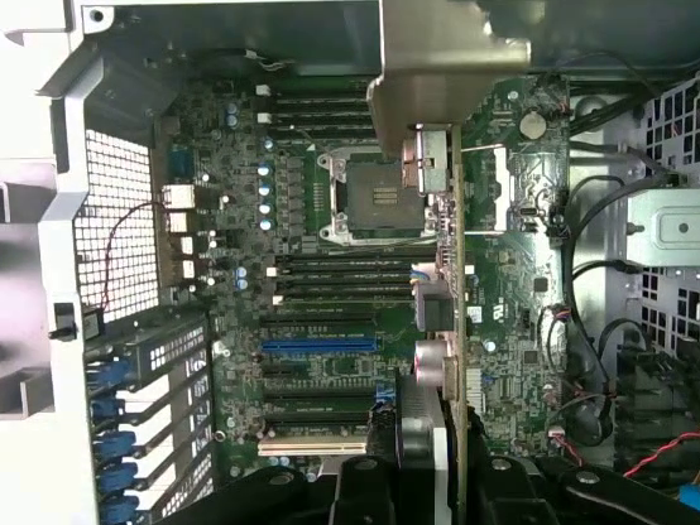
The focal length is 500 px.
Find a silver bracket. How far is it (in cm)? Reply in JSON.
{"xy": [680, 226], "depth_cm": 30.7}
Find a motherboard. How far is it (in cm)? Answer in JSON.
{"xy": [316, 258], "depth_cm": 38.6}
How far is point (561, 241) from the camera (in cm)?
38.7
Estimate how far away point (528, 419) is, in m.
0.403
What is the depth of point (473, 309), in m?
0.393
